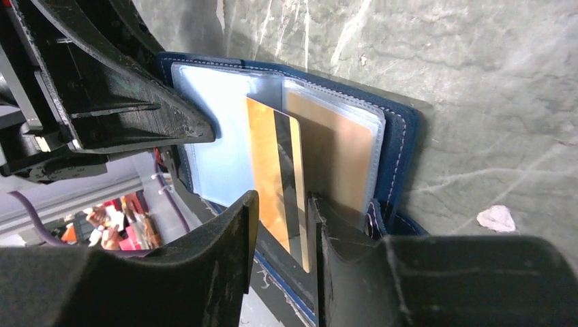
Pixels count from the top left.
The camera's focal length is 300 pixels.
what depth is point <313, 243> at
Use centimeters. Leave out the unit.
13.2
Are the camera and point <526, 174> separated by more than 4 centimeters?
Yes.
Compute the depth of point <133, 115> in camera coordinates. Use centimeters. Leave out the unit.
17.3
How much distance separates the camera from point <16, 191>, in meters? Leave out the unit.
0.325
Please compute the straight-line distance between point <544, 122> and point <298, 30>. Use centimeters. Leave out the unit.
9.7
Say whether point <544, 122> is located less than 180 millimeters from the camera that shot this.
Yes.
